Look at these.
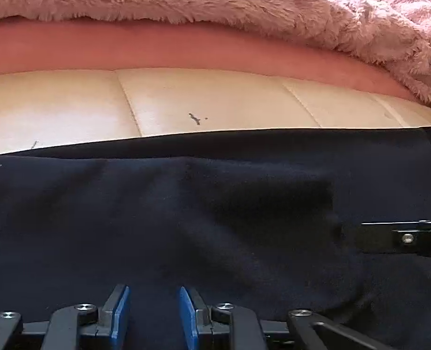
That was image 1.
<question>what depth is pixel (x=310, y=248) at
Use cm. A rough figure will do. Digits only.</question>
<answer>22</answer>
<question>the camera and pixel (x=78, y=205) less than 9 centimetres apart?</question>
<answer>No</answer>
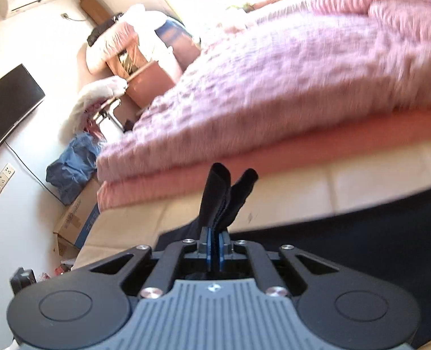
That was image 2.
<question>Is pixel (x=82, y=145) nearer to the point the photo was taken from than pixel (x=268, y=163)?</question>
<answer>No</answer>
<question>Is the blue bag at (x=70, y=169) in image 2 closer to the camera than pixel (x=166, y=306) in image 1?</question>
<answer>No</answer>
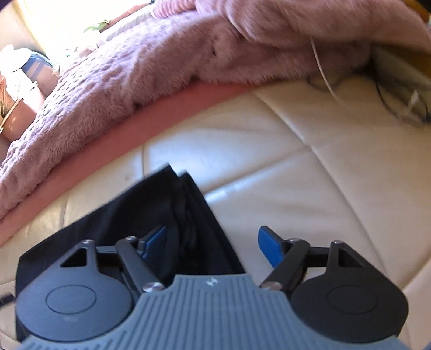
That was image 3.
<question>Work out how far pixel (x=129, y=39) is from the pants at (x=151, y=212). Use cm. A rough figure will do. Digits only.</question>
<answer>132</answer>
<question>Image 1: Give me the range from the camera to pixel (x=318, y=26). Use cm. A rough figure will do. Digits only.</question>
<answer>50</answer>
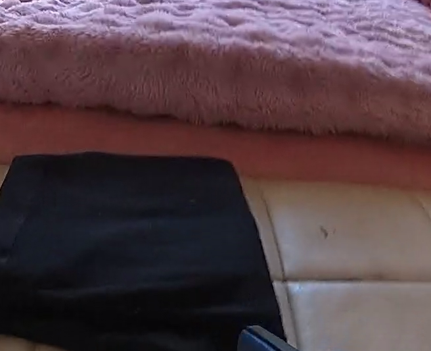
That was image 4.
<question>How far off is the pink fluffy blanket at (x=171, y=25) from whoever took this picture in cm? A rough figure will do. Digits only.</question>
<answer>63</answer>
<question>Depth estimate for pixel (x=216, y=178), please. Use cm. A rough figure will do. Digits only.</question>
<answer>49</answer>
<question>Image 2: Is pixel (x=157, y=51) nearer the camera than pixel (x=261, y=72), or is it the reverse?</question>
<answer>pixel (x=261, y=72)</answer>
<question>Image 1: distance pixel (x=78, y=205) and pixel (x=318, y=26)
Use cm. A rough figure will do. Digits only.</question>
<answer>47</answer>
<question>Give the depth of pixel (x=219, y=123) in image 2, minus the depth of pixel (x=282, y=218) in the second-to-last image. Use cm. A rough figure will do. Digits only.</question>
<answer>31</answer>
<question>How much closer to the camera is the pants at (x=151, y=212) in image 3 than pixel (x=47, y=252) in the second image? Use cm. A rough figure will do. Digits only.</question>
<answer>88</answer>
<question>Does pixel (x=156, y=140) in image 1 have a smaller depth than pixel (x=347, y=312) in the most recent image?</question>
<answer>Yes</answer>
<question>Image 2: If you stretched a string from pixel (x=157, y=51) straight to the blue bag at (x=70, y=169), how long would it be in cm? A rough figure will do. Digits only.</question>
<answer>132</answer>
